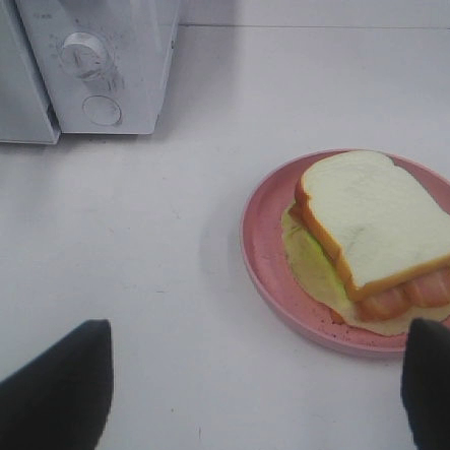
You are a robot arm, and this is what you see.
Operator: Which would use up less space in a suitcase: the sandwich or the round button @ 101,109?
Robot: The round button.
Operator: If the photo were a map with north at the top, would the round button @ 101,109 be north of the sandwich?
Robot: Yes.
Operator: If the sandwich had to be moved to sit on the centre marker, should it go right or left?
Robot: Left.
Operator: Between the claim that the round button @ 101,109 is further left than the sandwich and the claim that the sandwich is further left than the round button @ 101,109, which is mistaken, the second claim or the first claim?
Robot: The second claim.
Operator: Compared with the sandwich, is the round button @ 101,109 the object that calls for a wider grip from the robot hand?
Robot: No.
